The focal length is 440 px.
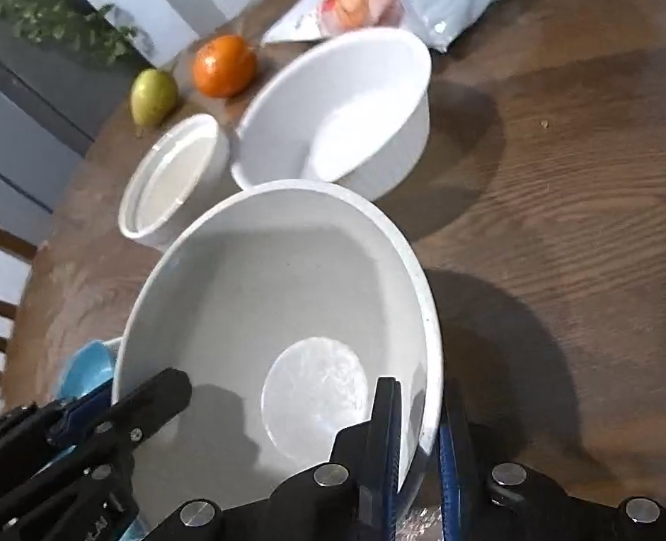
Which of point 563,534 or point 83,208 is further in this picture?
point 83,208

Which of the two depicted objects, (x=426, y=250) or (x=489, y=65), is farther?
(x=489, y=65)

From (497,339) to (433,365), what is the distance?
0.071 meters

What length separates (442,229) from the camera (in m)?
0.195

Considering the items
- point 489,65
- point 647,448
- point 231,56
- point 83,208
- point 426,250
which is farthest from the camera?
point 83,208

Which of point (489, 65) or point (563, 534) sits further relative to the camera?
point (489, 65)

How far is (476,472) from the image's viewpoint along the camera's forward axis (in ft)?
0.251

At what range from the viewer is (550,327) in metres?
0.149

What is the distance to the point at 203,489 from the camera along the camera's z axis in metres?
0.158

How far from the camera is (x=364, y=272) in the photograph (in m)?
0.158

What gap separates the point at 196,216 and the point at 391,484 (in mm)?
180

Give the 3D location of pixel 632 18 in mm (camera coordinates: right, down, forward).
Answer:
(174, -159, 188)

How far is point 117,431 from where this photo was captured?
13.4 cm

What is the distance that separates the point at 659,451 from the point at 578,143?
0.141m

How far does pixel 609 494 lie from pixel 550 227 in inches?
4.36

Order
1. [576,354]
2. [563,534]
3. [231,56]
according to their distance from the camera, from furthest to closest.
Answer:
[231,56], [576,354], [563,534]

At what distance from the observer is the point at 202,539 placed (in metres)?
0.065

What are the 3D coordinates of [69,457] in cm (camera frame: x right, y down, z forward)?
(-8.9, 5.9, 11.5)

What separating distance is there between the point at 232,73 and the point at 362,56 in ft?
0.564

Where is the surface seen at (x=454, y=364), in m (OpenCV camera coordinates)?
(0.047, 0.037, 0.165)

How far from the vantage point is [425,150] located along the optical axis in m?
0.223

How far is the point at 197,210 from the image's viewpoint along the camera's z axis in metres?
0.222

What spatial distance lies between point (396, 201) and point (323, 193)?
0.266 ft
